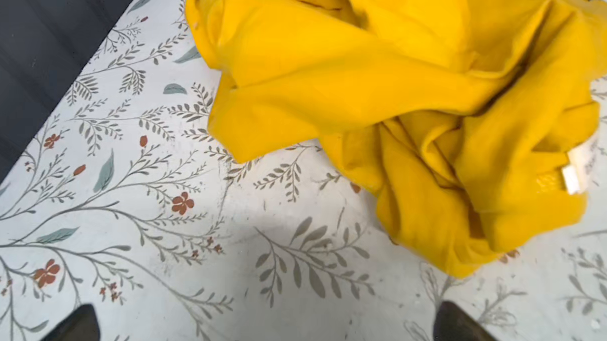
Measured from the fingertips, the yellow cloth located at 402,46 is 12.0 centimetres away.
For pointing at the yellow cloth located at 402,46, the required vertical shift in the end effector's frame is up.
